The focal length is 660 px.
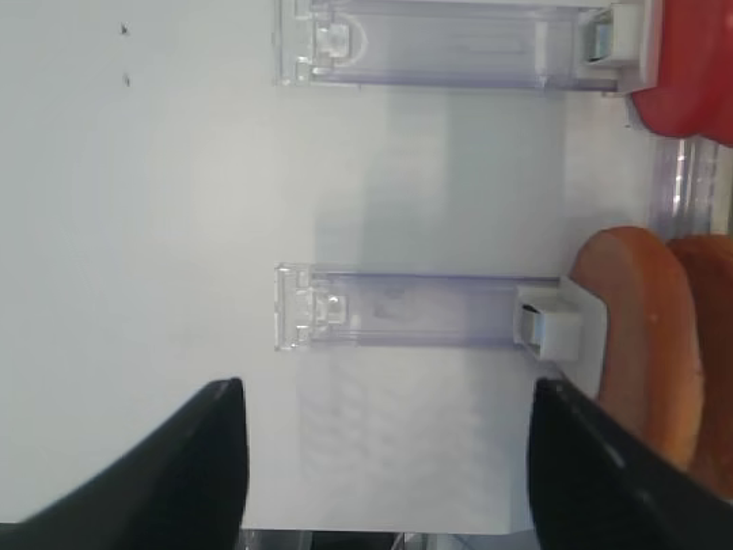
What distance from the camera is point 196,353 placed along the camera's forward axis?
30.5cm

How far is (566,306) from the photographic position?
0.267 metres

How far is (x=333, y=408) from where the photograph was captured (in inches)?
12.24

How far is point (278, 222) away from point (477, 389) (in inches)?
4.69

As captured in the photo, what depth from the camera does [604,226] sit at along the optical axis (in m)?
0.295

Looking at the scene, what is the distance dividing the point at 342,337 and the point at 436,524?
10.4cm

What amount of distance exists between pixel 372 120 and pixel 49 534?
234 millimetres

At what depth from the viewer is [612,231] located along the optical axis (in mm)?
244

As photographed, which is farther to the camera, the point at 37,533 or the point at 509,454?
the point at 509,454

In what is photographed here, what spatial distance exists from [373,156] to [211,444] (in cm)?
20.5

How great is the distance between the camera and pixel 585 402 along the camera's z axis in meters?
0.106

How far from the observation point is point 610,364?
23.9cm

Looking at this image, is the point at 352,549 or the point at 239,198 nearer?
the point at 239,198

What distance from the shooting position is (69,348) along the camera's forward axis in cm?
30.5

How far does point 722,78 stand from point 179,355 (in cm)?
24.2

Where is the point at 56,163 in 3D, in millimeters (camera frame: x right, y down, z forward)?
(-132, -48, 287)

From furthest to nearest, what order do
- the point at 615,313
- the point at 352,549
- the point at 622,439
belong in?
the point at 352,549, the point at 615,313, the point at 622,439

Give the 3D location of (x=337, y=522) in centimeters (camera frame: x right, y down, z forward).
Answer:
(-1.4, 11.8, 32.3)

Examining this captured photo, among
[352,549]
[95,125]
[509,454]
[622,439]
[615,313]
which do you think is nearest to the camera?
[622,439]

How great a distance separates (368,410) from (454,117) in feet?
0.455

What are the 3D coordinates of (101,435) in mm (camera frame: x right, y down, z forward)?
(-121, 73, 313)

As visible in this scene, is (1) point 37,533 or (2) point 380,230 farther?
(2) point 380,230

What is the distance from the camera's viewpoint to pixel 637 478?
0.272ft
